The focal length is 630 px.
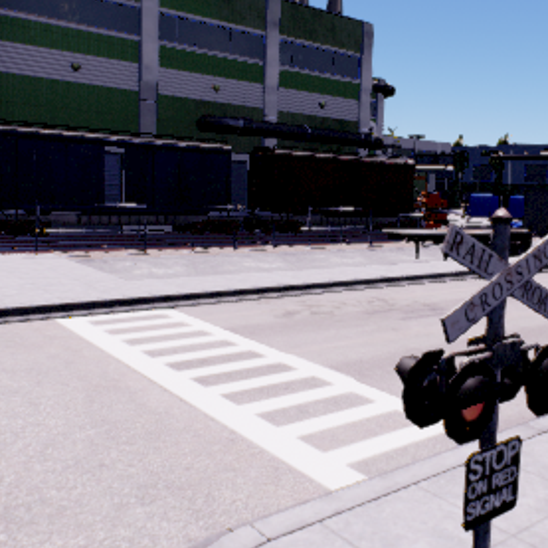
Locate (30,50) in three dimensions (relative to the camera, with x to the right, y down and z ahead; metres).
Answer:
(-11.78, -11.18, 33.44)

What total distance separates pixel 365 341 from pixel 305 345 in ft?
4.51

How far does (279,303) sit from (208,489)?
11.1 m

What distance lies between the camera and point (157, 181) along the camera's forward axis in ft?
106

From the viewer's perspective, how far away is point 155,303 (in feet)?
57.3

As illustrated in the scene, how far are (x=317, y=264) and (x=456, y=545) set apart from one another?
78.0ft

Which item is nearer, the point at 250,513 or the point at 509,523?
the point at 509,523

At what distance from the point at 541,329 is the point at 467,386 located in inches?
535

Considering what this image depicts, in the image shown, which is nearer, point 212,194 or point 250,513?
point 250,513

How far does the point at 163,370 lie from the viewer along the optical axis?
458 inches

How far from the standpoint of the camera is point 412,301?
18823mm

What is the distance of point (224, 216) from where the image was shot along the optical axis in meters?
34.8

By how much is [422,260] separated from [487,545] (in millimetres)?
29314

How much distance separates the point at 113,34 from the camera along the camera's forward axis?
116ft

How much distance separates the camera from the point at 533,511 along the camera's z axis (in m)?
5.97

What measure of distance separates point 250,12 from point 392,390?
113 feet

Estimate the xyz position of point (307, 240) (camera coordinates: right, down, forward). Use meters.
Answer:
(2.09, -1.92, 35.74)

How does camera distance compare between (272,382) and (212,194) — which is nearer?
(272,382)

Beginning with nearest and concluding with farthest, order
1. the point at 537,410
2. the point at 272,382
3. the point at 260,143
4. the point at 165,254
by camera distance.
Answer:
the point at 537,410 → the point at 272,382 → the point at 165,254 → the point at 260,143

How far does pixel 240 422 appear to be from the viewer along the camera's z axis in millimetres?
9158

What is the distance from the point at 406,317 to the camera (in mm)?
16462

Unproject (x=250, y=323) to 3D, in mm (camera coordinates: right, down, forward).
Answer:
(-461, 1171, 15542)

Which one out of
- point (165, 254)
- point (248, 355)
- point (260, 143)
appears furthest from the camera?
point (260, 143)
